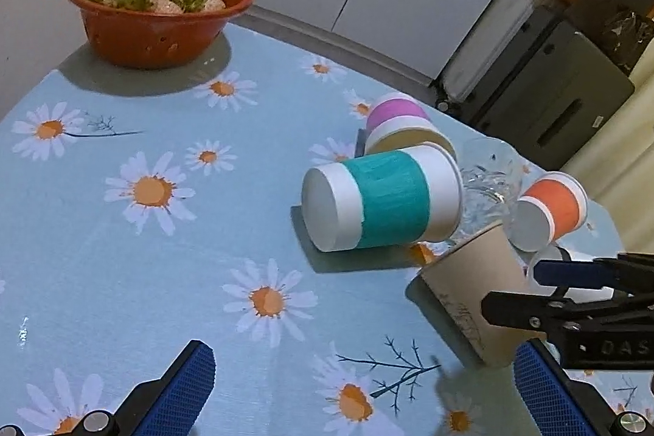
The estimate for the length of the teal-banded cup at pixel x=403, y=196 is 10.6cm.
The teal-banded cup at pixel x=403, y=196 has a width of 5.8cm.
